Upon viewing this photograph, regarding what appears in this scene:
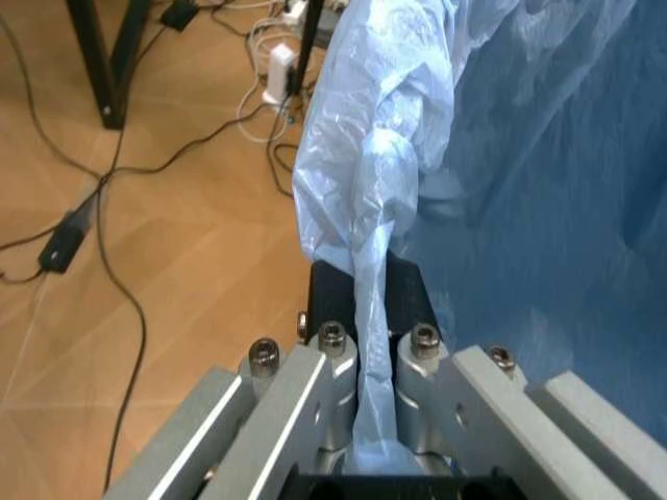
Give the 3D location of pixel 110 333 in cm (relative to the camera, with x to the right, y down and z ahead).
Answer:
(-52.5, 14.6, 79.1)

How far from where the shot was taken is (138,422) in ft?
2.37

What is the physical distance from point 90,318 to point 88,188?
32.2 centimetres

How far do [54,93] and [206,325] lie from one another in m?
0.82

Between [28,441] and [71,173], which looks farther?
[71,173]

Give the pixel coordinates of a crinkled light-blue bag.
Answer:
(500, 188)

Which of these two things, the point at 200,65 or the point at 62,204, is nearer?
the point at 62,204

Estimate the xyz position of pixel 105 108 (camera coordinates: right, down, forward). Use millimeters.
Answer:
(-684, -324, 1006)

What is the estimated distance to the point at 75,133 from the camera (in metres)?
1.03

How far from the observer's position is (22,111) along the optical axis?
1021mm

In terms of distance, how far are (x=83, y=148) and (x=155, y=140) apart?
0.655ft

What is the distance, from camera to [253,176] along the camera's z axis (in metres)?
1.10

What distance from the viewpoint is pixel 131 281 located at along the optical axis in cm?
85.8

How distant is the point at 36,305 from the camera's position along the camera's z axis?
0.78 m

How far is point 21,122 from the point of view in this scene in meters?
1.00

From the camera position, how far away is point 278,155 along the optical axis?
1.16 m

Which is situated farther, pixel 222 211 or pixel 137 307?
pixel 222 211

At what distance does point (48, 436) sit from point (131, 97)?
0.83m
